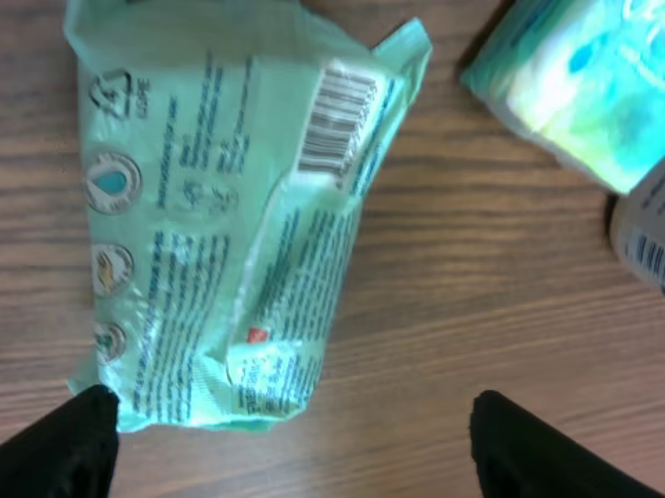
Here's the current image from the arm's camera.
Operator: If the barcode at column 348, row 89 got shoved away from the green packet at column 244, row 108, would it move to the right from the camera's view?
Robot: Yes
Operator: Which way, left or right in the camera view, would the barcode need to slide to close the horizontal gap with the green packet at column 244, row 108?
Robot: Left
